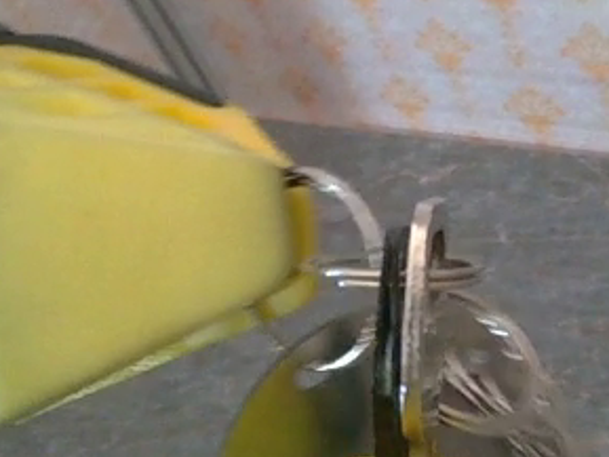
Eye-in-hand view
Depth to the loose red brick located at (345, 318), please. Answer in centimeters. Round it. Not visible
Can you see a key? Reply YES or NO. YES
Give the 3D distance separating the spot at (481, 26) and the spot at (300, 260). Answer in centimeters. Round it. 59
